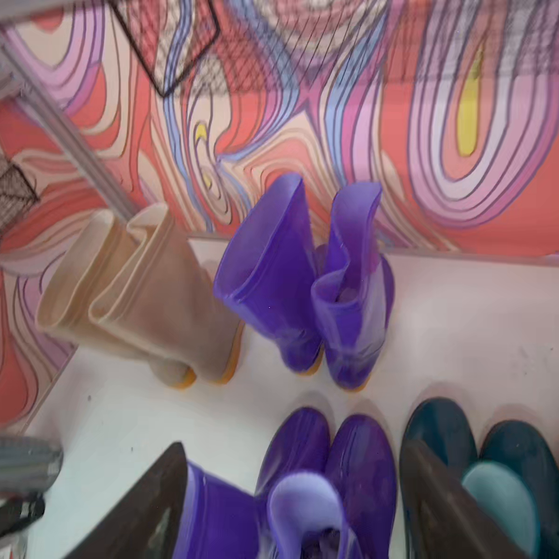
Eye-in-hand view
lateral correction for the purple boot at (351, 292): Right
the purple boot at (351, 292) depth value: 0.282 metres
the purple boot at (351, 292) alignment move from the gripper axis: Right by 0.047 metres, down by 0.048 metres
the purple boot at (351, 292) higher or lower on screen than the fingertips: Higher
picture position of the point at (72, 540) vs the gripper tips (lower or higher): Lower
